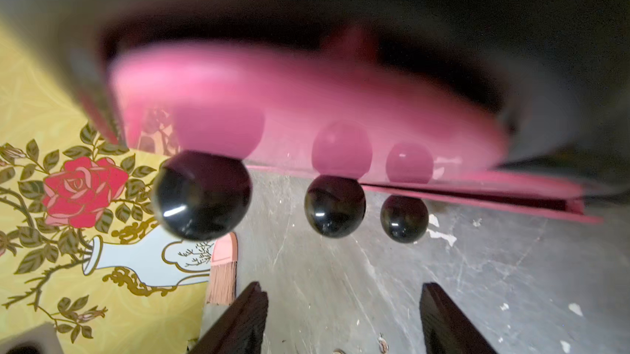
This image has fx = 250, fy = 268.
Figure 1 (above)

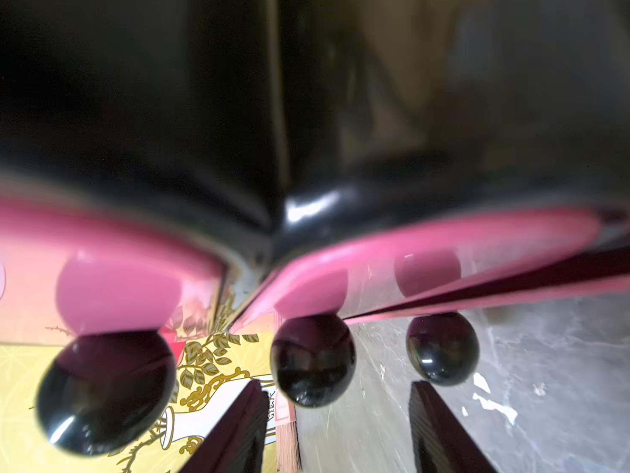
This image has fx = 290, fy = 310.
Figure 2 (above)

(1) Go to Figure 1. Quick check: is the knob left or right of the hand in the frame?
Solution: left
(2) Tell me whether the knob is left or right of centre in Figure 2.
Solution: left
